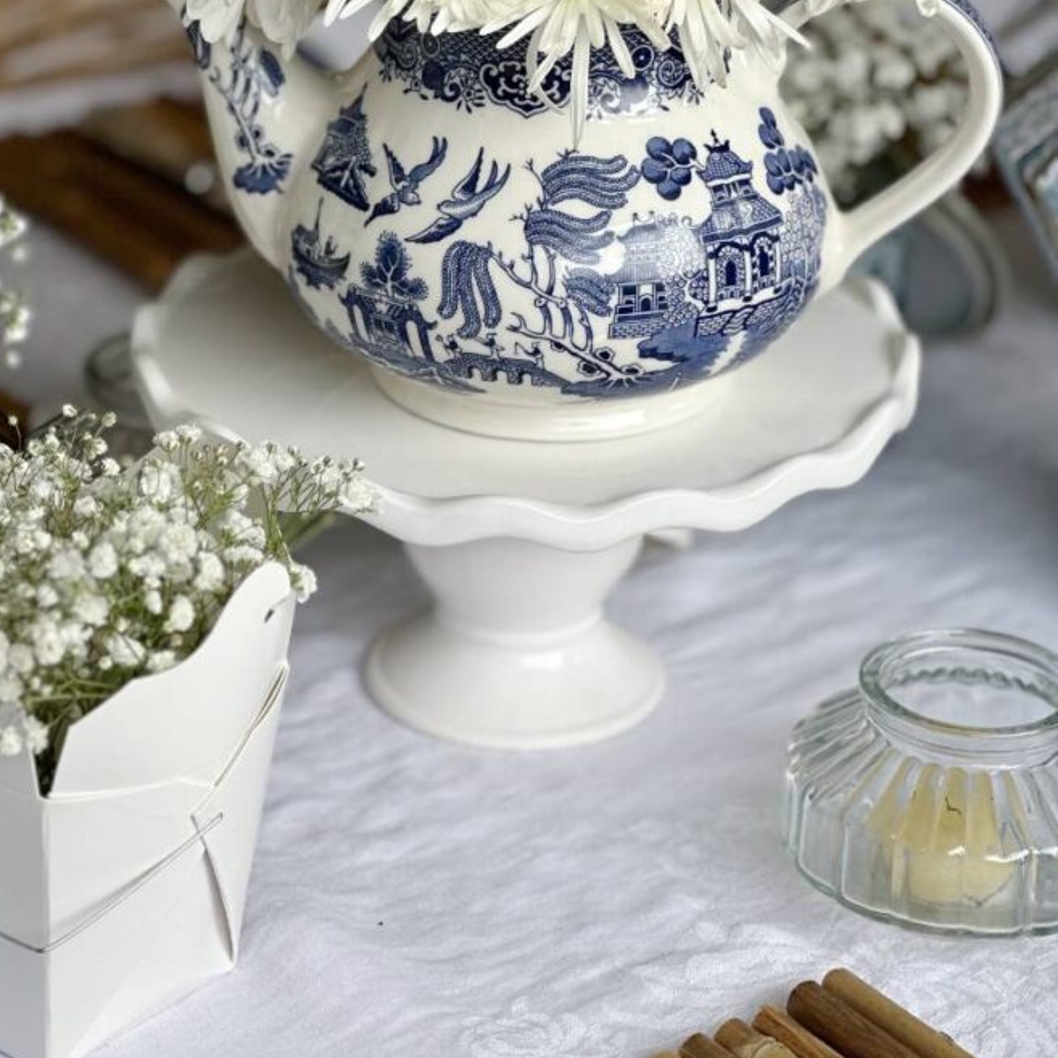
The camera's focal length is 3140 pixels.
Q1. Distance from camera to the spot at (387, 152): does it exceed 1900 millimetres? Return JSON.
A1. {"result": false}

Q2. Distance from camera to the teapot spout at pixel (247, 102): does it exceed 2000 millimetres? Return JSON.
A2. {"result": false}

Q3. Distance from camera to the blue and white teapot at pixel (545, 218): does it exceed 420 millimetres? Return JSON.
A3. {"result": true}

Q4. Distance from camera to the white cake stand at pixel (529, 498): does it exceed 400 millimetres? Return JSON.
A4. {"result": true}

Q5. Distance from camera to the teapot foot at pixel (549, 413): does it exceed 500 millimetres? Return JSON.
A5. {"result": true}

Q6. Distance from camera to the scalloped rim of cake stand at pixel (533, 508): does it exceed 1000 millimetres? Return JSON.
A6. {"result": false}

